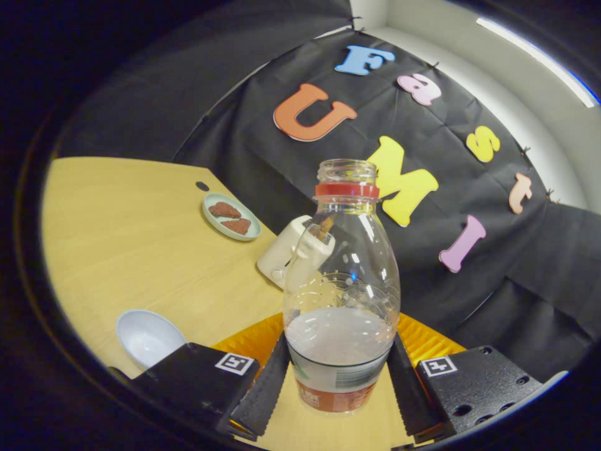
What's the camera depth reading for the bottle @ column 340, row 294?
approx. 8.0 centimeters
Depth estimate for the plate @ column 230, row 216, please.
approx. 59.3 centimeters
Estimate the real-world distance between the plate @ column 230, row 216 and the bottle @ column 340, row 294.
approx. 56.5 centimeters
